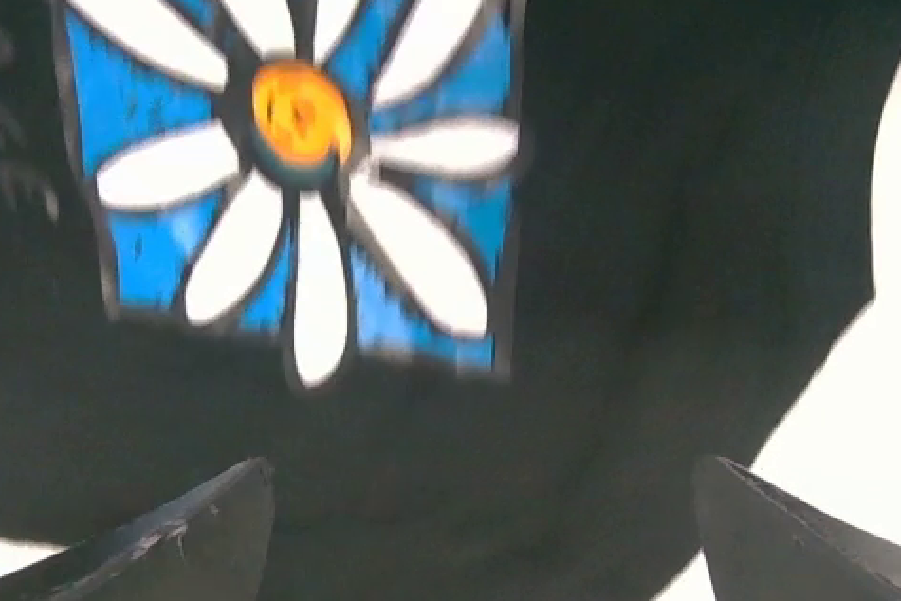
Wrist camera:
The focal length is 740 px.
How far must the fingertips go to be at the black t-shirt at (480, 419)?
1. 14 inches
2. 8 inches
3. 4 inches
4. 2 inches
2
